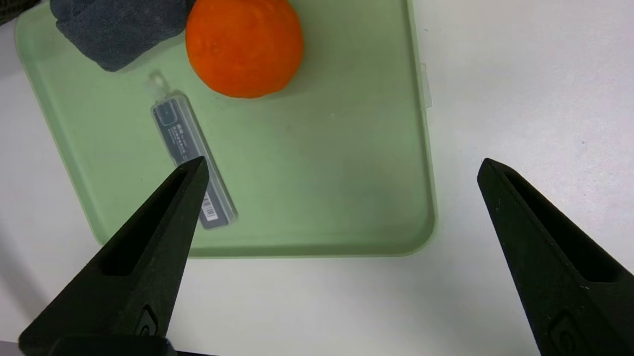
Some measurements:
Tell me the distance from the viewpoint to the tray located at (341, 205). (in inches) 11.7
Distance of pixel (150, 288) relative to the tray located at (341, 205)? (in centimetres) 23.0
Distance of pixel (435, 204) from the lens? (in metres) 0.266
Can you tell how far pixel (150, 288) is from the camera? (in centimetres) 7.5
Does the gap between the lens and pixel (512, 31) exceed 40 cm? nope
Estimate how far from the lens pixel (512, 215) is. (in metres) 0.096
